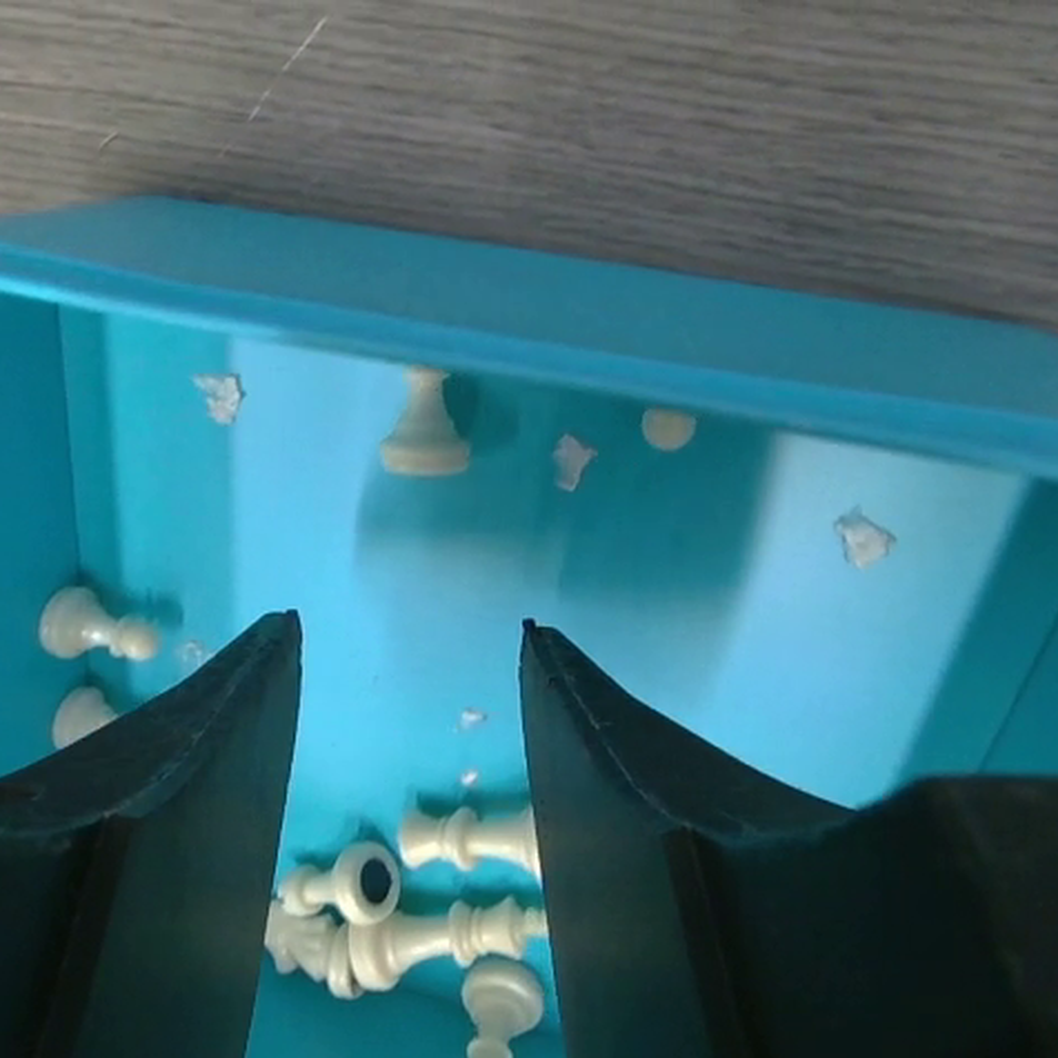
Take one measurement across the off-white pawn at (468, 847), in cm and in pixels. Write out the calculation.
Real span ≈ 1.2 cm
Opposite edges: (468, 810), (468, 870)
Span in the image = 870 - 810 = 60 px
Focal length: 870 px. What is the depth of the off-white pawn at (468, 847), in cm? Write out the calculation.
Distance = focal length × real span / span in the image = 870 × 1.2 / 60 = 17.4 cm
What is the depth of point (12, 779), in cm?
7.7
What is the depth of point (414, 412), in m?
0.147
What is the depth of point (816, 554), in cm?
14.6
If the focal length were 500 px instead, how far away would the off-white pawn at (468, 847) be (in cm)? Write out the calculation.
Distance = focal length × real span / span in the image = 500 × 1.2 / 60 = 10.0 cm
